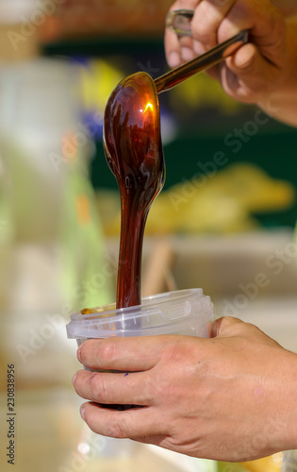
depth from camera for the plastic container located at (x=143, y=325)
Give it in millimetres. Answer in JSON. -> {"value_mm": 483}
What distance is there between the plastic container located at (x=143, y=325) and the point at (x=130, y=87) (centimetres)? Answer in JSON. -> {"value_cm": 14.7}
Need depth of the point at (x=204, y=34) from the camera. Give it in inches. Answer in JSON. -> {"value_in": 26.4}
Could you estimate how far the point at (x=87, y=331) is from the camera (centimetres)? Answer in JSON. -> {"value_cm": 48.7}
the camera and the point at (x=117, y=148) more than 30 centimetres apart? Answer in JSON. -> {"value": true}
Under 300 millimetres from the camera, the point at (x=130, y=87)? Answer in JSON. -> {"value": false}
